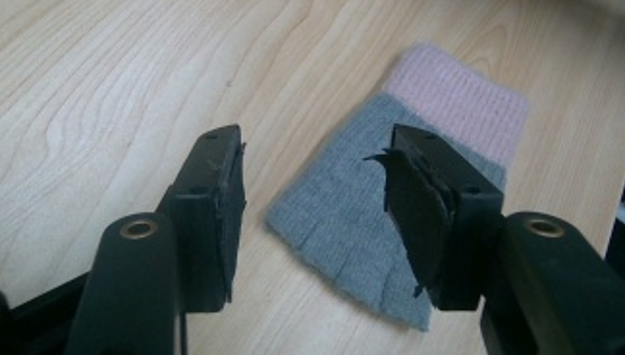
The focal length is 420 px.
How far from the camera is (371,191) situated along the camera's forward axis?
217mm

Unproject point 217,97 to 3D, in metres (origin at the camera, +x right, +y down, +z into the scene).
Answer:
(-0.051, -0.043, 0.220)

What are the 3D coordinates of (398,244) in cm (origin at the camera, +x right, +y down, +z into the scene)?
(4.2, 3.3, 21.1)

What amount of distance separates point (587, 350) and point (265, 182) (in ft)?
0.557

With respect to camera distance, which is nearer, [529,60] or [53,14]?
[53,14]

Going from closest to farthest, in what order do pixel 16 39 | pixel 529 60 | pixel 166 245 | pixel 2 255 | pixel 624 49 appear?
pixel 166 245 < pixel 2 255 < pixel 16 39 < pixel 529 60 < pixel 624 49

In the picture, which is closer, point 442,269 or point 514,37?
point 442,269

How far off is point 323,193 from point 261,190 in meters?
0.031

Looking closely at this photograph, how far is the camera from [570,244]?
0.235 feet

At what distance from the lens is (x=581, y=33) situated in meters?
0.318

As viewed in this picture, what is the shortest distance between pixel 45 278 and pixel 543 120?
29.4cm

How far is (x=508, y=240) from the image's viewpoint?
0.076m

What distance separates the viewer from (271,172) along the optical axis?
21.4 centimetres

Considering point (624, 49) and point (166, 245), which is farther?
point (624, 49)

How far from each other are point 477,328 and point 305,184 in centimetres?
11.3

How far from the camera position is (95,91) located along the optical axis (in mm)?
203

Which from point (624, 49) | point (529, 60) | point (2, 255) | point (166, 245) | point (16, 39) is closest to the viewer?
point (166, 245)

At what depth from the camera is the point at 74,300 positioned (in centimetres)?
7.1

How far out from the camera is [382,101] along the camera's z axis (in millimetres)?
232

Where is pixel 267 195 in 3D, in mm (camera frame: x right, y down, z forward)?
(-23, 9, 210)

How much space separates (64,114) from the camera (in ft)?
0.639

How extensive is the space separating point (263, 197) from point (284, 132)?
39mm

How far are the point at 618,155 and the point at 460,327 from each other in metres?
0.171
